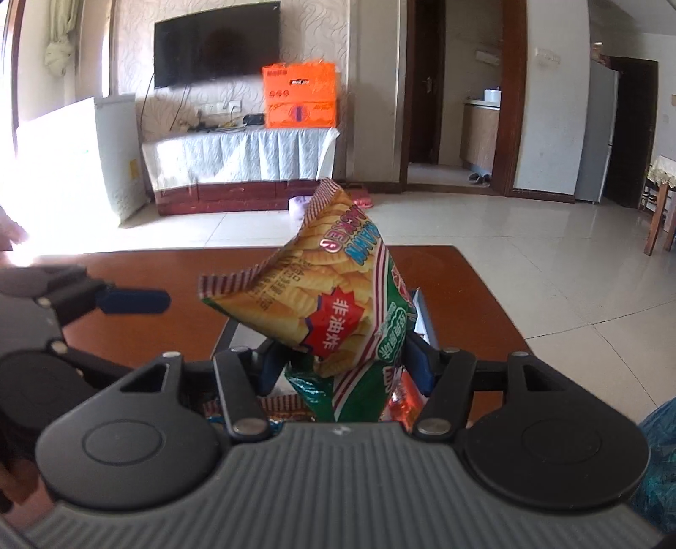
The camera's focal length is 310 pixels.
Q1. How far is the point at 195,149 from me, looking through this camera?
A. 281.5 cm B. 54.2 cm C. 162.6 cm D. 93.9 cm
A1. C

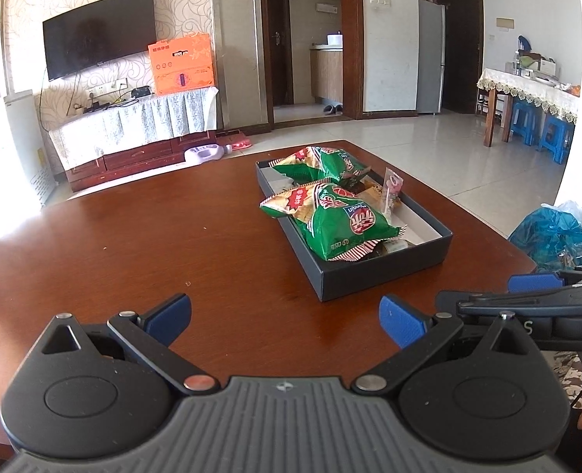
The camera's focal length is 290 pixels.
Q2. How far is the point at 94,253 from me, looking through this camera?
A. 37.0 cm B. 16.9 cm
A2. A

